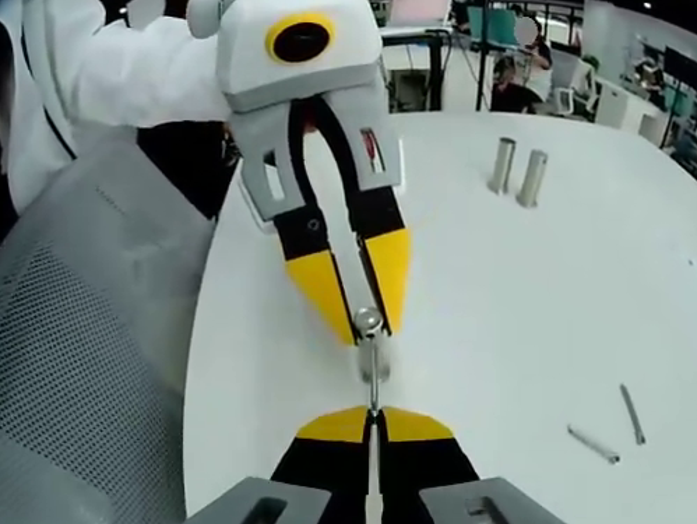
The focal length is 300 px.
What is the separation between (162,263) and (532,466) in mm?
333

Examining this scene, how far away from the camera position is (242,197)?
35.1cm

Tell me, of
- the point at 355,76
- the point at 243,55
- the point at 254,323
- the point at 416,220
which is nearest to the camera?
the point at 243,55

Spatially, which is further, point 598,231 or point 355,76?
point 598,231

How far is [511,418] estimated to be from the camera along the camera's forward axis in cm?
14.2

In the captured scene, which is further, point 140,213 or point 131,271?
point 140,213

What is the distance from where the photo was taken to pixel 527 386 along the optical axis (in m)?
0.154

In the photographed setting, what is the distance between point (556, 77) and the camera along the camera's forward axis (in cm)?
168.7

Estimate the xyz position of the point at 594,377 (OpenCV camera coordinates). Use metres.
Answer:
(0.174, 0.080, 0.144)

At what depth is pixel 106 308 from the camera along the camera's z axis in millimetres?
181

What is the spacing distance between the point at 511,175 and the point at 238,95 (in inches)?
13.50

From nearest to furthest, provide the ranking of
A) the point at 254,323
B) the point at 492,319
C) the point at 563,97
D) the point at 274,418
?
1. the point at 274,418
2. the point at 492,319
3. the point at 254,323
4. the point at 563,97

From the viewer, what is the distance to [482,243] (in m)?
0.249

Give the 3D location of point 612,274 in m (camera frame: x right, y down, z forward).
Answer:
(0.256, 0.008, 0.204)

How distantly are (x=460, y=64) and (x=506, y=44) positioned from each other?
1.495 ft

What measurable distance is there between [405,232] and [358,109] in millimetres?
67

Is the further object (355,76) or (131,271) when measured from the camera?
(131,271)

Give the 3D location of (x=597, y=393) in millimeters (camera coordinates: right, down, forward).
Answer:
(172, 89, 136)

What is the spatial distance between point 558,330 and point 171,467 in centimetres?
32.1

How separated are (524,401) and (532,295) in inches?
3.56

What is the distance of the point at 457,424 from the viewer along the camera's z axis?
0.481 ft

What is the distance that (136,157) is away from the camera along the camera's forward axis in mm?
235

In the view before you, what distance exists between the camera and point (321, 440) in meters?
0.077
